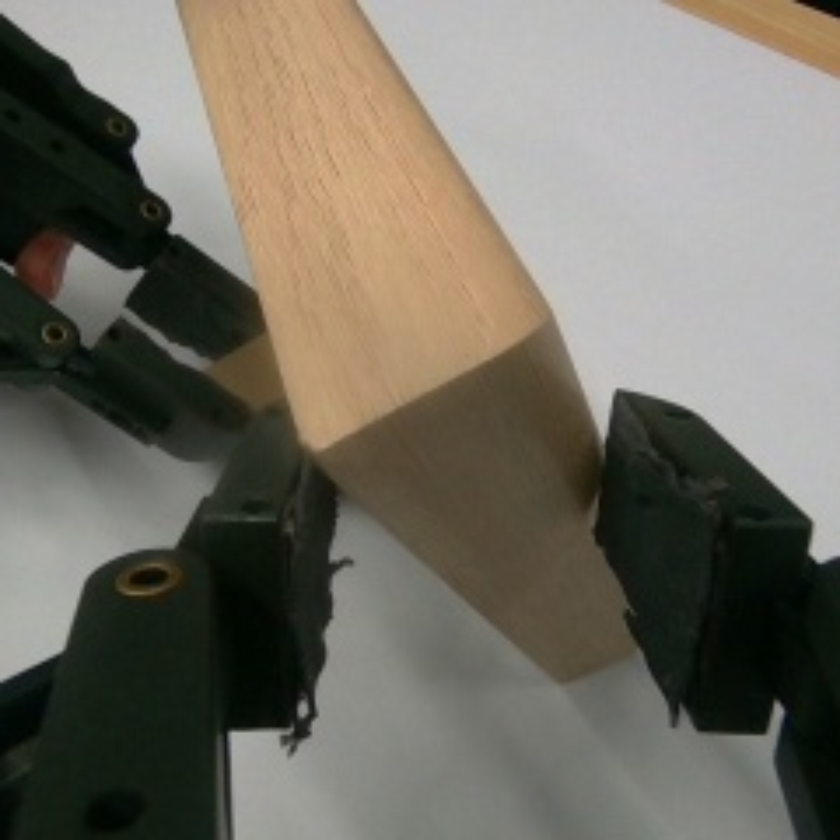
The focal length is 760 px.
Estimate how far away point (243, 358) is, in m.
0.184
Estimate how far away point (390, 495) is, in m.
0.080
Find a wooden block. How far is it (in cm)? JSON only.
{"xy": [425, 362], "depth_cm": 8.1}
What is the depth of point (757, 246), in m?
0.265
